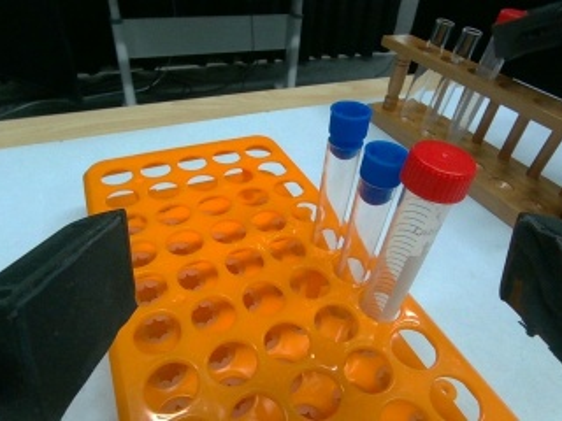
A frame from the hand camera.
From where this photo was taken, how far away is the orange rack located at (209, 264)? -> Approx. 17.7 centimeters.
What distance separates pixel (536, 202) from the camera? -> Approx. 29.5 centimeters.
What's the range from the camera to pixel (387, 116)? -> Approx. 39.2 centimeters.
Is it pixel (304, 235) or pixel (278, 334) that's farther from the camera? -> Pixel (304, 235).
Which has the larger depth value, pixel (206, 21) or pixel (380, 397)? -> Pixel (206, 21).
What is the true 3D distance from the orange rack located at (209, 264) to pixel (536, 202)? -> Approx. 26.3 centimeters.
